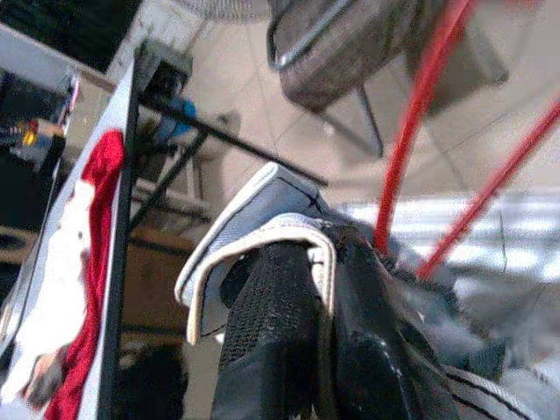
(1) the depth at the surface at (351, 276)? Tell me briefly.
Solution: Estimated at 6.6 cm.
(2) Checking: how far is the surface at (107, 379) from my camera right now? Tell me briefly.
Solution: The surface at (107, 379) sits about 43.1 cm away.
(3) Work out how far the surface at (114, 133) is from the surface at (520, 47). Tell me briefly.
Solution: roughly 98.6 cm
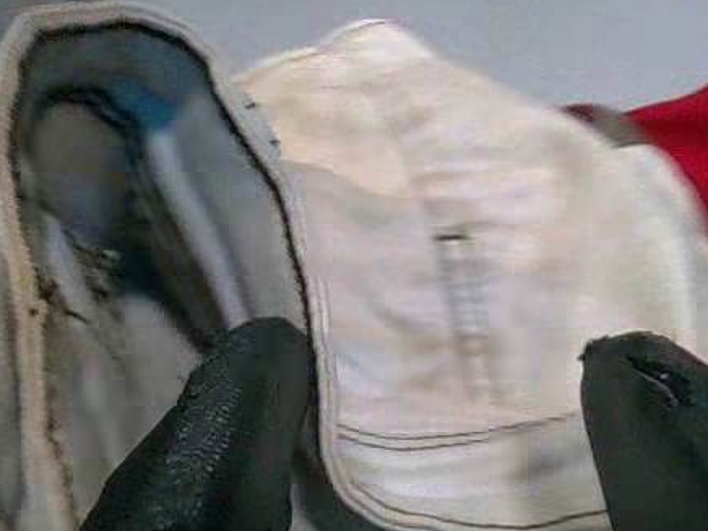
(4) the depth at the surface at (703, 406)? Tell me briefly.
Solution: Estimated at 7.1 cm.
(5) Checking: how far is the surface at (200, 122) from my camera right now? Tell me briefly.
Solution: The surface at (200, 122) sits about 11.0 cm away.
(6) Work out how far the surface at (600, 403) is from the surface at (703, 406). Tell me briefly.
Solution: roughly 2.2 cm
